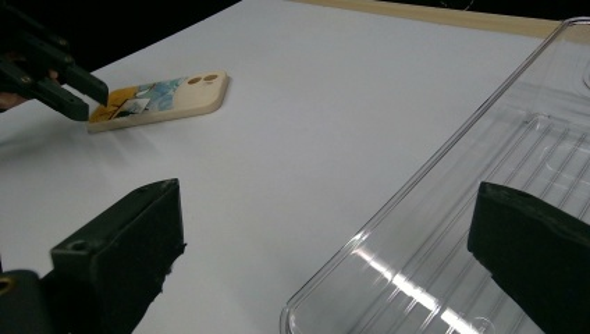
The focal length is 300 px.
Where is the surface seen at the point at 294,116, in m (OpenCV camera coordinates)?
(0.000, -0.049, 0.297)

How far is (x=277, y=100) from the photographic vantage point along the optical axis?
0.321 meters

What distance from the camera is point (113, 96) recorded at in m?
0.391

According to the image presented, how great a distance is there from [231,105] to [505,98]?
260mm

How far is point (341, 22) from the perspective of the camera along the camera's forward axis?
0.416 m

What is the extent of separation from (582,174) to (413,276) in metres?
0.131

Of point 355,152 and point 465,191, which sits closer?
point 465,191

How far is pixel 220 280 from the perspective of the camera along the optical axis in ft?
0.646

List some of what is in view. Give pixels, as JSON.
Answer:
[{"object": "long clear plastic tray", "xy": [441, 241]}]

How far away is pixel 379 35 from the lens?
369 mm

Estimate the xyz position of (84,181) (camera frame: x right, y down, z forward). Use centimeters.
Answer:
(-21.1, 1.5, 30.1)

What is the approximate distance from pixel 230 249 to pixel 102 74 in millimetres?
433

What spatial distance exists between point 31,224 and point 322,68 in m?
0.326

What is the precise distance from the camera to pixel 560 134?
21.7 cm

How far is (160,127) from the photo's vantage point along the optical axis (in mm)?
337

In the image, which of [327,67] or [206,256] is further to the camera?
[327,67]

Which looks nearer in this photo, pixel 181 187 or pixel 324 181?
pixel 324 181

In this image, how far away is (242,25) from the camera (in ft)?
1.605
